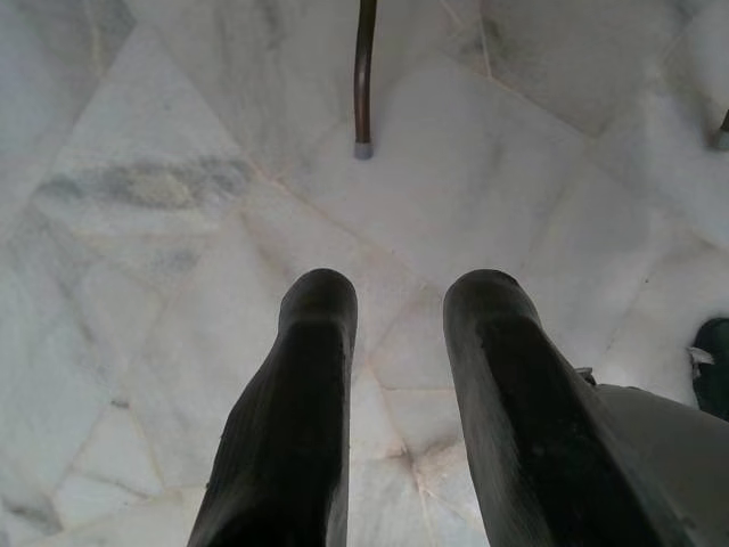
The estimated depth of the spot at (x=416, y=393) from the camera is 66.5 centimeters.
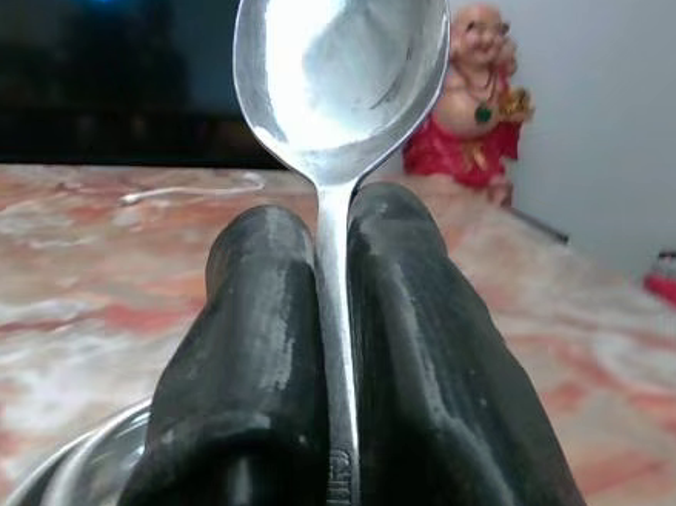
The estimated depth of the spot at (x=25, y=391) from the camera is 34.7 centimeters.
